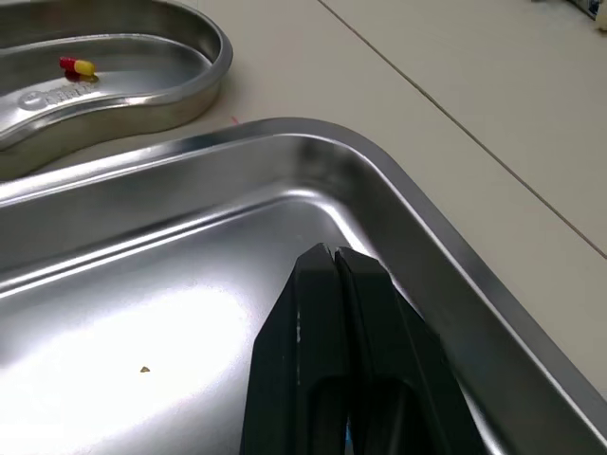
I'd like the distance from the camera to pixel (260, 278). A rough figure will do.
15 cm.
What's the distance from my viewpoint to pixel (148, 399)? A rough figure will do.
12 cm.
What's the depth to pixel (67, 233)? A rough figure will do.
14 cm.
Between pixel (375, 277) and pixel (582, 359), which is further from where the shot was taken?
Pixel (582, 359).
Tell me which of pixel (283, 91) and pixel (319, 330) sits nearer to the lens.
Pixel (319, 330).
